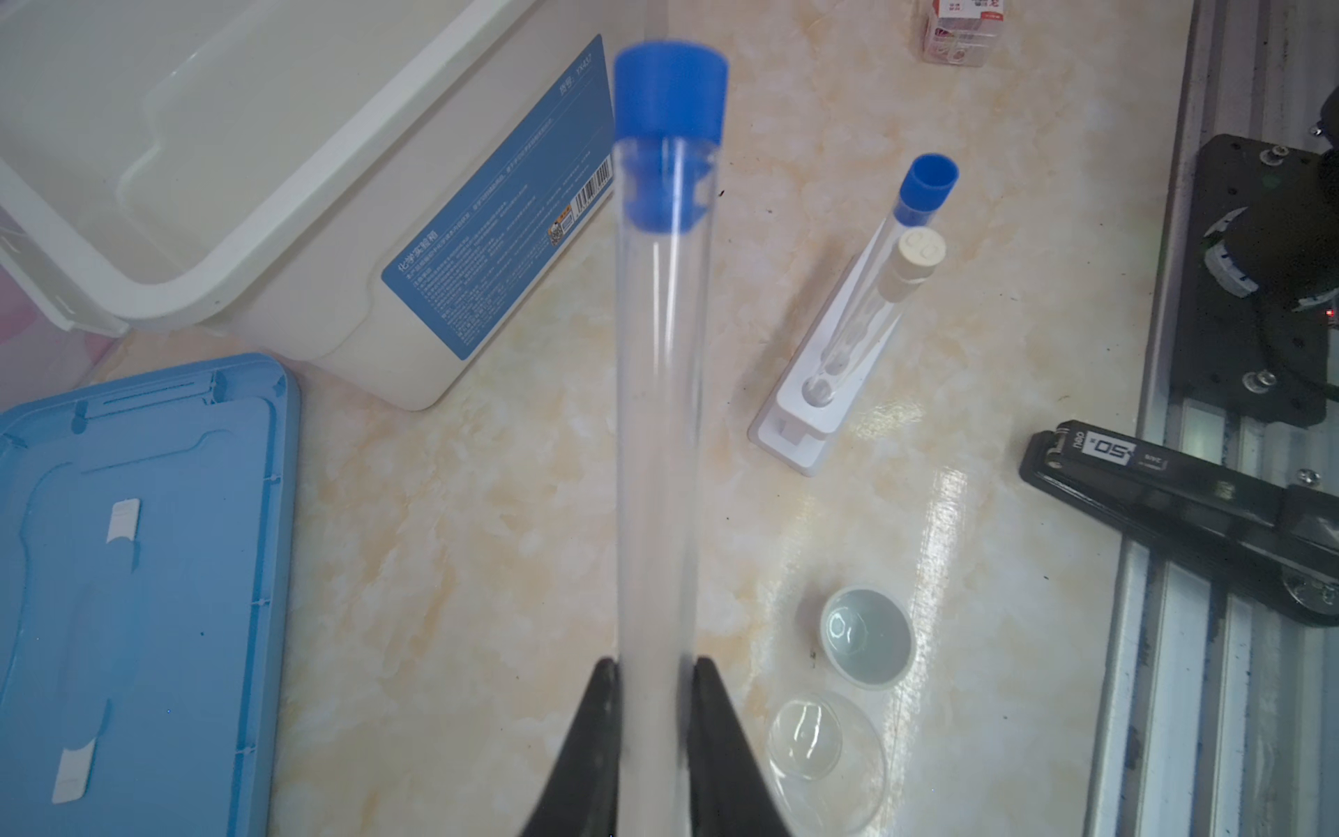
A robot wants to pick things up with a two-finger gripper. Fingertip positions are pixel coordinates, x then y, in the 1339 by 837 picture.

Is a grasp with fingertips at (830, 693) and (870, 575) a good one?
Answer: Yes

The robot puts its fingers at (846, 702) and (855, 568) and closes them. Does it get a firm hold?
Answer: Yes

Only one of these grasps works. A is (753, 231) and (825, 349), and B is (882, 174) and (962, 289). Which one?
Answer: B

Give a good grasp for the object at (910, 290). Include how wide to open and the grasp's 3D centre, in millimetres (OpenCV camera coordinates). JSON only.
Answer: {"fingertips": [[864, 202], [953, 243]], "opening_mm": 37, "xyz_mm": [103, -73, 188]}

